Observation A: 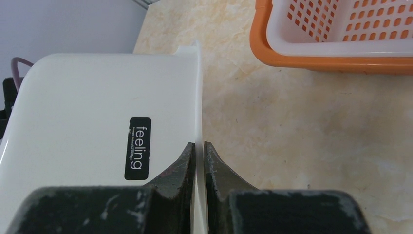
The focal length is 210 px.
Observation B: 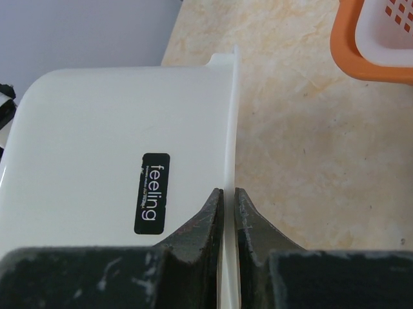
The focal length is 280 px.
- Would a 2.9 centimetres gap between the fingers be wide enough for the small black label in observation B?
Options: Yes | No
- Yes
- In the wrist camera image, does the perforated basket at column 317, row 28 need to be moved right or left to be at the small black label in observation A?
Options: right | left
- left
